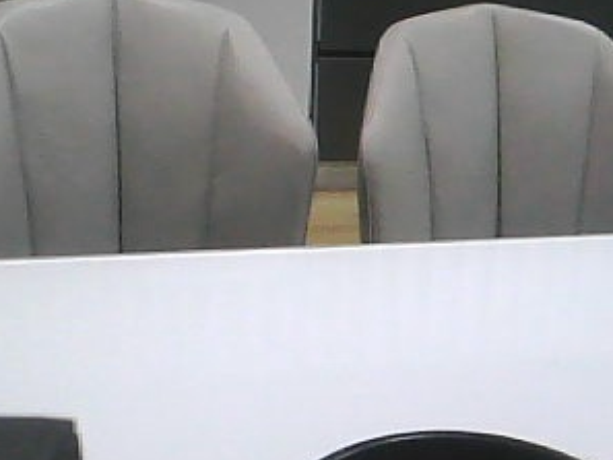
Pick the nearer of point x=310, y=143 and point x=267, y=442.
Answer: point x=267, y=442
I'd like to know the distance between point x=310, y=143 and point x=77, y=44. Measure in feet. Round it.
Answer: 1
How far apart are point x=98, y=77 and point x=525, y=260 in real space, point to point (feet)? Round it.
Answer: 2
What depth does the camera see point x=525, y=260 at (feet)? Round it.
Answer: 3
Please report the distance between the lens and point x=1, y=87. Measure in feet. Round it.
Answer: 4
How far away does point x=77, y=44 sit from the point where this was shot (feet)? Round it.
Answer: 4
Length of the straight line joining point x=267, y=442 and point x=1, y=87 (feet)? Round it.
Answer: 3
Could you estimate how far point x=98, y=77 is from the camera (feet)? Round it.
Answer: 4
